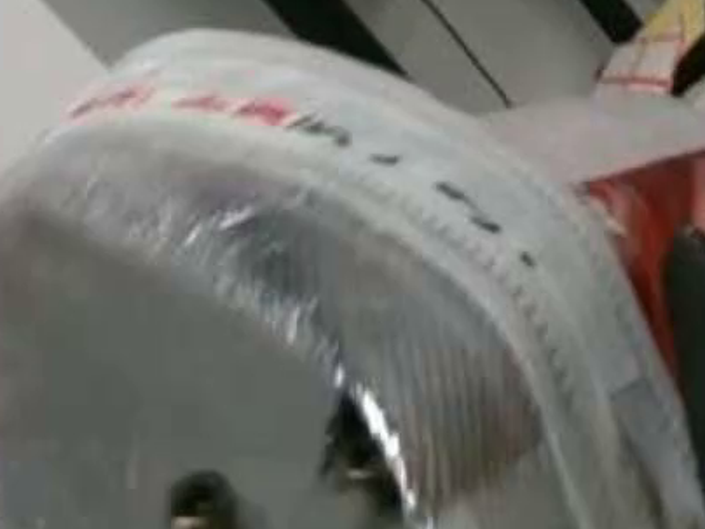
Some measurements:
[request] The spot at pixel (513, 37) is how far from the camera? No need to be exact.
[reply] 115 centimetres
[request] In three-dimensional space, how far apart are the spot at pixel (96, 41) and the spot at pixel (672, 41)? No need to be exact.
[reply] 74 centimetres
[request] Less than 40 centimetres from the camera: is that where the spot at pixel (96, 41) is?
[reply] no
[request] Guess how far the spot at pixel (672, 41) is from the lens. No need to be exact.
[reply] 112 centimetres
[request] Given 35 centimetres, is the spot at pixel (79, 6) nearer the camera than that?
[reply] no
[request] I'm wondering how far the spot at pixel (79, 6) is from the spot at pixel (513, 37). No need to be exact.
[reply] 57 centimetres
